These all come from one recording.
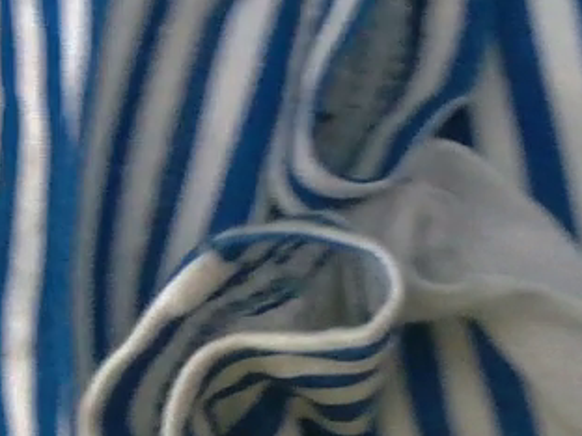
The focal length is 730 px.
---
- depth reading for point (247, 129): 94 millimeters
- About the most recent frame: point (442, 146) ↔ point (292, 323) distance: 29 millimeters
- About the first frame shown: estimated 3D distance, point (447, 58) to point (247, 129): 27 millimeters
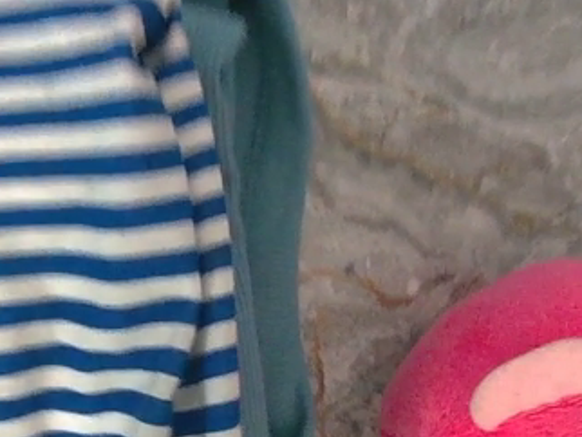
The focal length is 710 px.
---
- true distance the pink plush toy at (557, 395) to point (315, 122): 101 millimeters
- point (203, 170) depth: 132 millimeters
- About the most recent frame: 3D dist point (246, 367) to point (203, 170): 38 millimeters
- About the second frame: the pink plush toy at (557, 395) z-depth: 159 millimeters
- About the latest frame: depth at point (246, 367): 133 millimeters
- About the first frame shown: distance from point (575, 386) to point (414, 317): 20 millimeters
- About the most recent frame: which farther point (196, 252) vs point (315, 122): point (315, 122)
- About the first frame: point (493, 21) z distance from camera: 97 millimeters
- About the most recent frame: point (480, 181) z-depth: 234 millimeters
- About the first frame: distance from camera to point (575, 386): 86 millimeters
